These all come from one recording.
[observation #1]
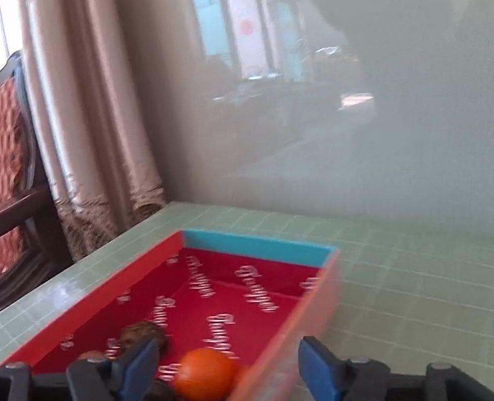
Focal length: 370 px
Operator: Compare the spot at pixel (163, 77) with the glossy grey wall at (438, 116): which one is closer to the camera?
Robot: glossy grey wall at (438, 116)
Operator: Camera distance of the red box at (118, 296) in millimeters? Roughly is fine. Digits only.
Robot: 313
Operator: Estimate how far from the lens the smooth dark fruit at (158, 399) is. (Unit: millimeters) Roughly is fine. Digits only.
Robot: 199
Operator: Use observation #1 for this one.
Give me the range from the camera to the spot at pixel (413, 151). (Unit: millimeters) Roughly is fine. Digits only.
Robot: 430
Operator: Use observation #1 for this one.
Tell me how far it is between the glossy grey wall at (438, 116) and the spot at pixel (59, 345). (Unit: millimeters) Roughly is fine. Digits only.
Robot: 458
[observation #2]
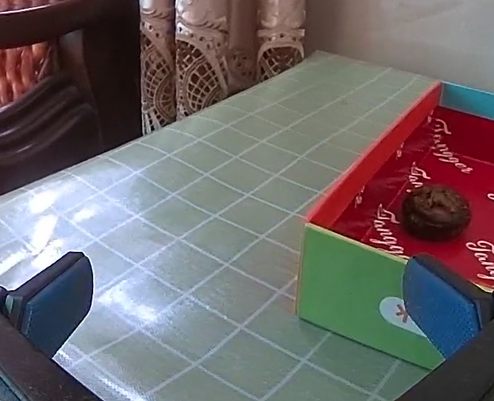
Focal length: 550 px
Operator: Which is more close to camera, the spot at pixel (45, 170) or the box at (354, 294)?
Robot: box at (354, 294)
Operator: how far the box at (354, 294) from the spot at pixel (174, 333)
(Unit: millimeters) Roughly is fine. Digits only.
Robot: 89
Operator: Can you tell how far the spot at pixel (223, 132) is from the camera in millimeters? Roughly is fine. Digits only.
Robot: 454
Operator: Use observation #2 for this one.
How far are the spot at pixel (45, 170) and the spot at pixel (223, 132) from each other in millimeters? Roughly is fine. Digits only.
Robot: 384
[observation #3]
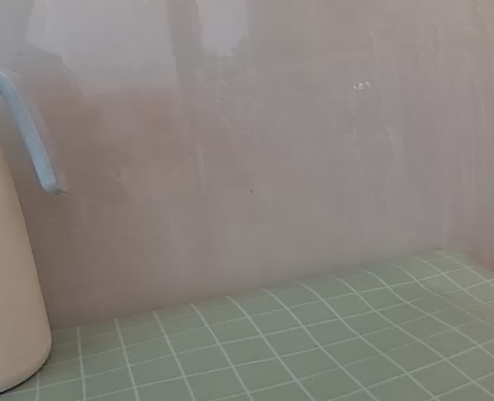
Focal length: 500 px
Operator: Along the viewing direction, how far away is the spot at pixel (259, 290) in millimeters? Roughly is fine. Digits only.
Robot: 497
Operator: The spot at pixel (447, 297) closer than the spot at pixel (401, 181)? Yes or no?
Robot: yes
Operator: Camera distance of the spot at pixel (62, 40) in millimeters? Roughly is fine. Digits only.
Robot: 435
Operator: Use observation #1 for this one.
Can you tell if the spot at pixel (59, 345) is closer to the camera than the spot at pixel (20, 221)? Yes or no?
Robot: yes
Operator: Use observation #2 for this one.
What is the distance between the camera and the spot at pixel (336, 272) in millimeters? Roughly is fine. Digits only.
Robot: 247
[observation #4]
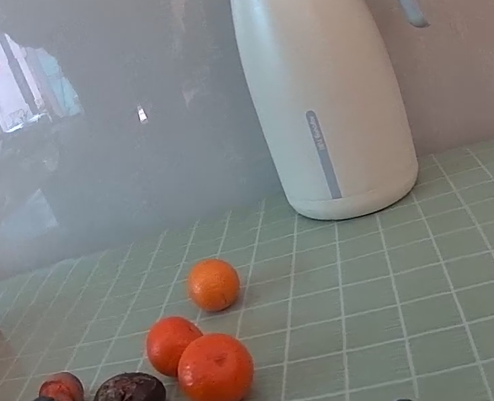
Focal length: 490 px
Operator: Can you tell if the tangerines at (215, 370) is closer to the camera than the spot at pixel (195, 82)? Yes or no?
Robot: yes
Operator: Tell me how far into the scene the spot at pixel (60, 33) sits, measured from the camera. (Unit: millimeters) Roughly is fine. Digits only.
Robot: 535
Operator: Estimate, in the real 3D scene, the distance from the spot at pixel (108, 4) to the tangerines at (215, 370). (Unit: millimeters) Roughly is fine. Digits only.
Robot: 429
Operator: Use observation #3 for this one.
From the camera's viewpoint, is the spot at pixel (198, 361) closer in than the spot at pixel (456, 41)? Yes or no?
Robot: yes
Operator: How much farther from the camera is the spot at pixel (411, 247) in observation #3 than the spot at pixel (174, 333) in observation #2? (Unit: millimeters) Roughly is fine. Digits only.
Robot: 322
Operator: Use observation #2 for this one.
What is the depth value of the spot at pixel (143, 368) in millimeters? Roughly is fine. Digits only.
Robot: 244
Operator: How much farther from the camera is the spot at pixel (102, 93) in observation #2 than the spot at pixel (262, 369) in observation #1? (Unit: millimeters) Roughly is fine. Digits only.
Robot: 570
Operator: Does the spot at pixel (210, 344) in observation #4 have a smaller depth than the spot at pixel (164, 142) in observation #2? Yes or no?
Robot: yes
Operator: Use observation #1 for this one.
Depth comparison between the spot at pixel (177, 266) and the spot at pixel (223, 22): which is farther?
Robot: spot at pixel (223, 22)
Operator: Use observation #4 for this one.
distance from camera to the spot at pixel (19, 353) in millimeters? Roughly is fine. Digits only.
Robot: 419
